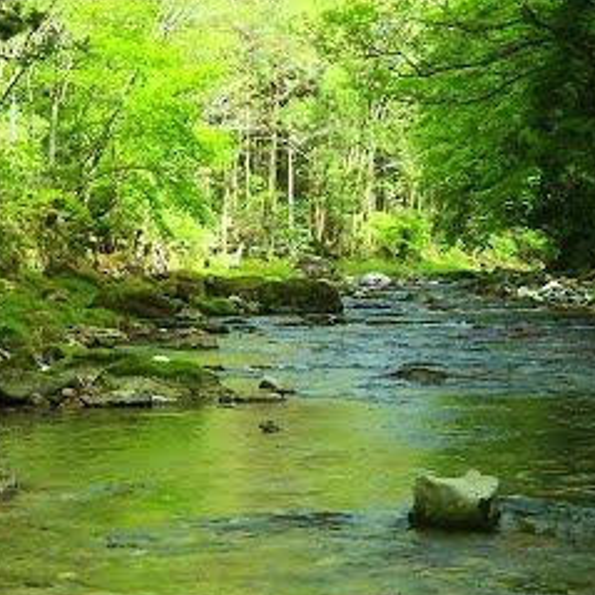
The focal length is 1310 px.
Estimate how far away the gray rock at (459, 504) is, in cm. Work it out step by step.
Endpoints: (411, 500), (499, 500)
Actual size ≈ 34.3 cm
Size in pixels = 499 - 411 = 88 px
Distance from the camera = focal length * actual size / size in pixels = 1310 * 34.3 / 88 = 510.6 cm
